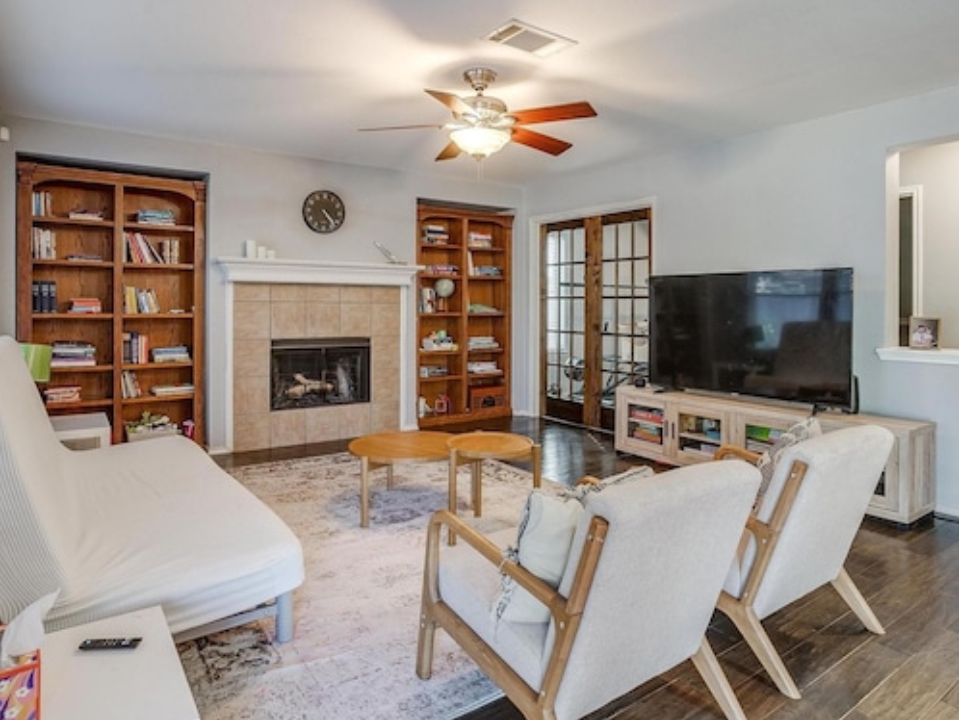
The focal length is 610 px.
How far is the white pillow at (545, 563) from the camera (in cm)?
161.5
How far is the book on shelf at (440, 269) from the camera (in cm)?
637.5
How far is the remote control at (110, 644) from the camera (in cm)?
142.9
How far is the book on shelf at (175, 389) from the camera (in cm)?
498.8
